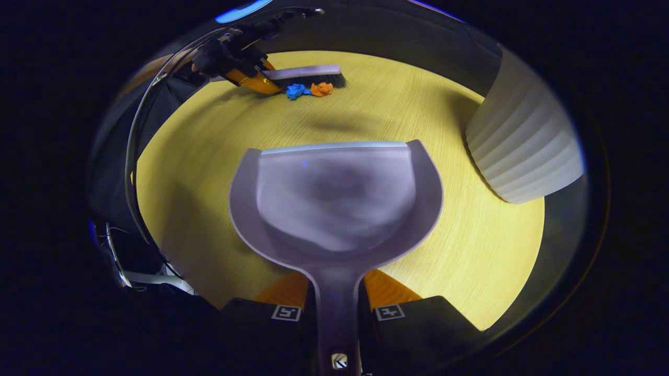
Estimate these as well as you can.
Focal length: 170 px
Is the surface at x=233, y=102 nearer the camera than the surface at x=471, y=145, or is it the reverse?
the surface at x=471, y=145
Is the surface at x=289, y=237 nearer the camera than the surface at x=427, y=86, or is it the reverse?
the surface at x=289, y=237
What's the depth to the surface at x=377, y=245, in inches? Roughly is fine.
~6 in
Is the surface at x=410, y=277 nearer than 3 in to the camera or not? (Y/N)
N
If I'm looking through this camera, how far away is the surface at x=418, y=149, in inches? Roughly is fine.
~6 in
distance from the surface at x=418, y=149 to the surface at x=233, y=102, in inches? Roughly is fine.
~15 in
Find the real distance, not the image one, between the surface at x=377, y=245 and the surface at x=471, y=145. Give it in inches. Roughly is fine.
~9 in
